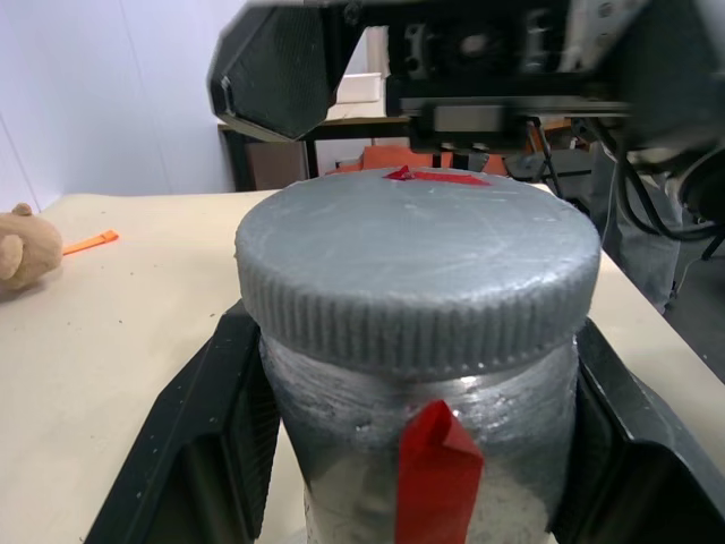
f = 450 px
distance camera the spot at pixel (555,529)
I need it in mm.
Answer: 68 millimeters
What's the 3D distance the spot at pixel (555,529) to the spot at pixel (501,232) in mm?
Answer: 47 millimeters
Of the two, the spot at pixel (531,414) and the spot at pixel (527,134), which is closest to the camera?
Answer: The spot at pixel (531,414)
The spot at pixel (501,232) is how far from the camera in mm?
Answer: 61 millimeters
